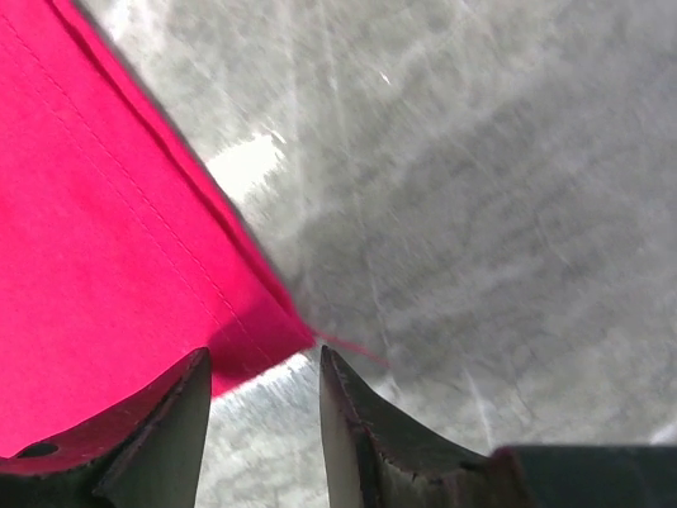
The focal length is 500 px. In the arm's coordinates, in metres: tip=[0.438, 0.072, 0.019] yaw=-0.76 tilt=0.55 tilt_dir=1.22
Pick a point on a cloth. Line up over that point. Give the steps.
Cloth: at (56, 252)
Spot straight below the gripper: (266, 358)
Gap right in the picture: about -0.066 m
Gap up in the picture: about 0.030 m
Picture right, in the arm's axes = (cos(yaw), sin(yaw)) = (cos(-0.76), sin(-0.76)) = (0.725, -0.689)
Picture up, in the arm's axes = (-sin(yaw), cos(yaw)) = (0.689, 0.725)
Move = gap right * picture right + gap up * picture up = -0.066 * (0.725, -0.689) + 0.030 * (0.689, 0.725) = (-0.027, 0.067) m
Target = tip + move = (0.438, 0.072) + (-0.027, 0.067) = (0.411, 0.139) m
Distance to move = sqrt((-0.027)^2 + 0.067^2) = 0.072 m
Lined up to begin with (within 0.02 m)? 0.072 >= 0.02, so no
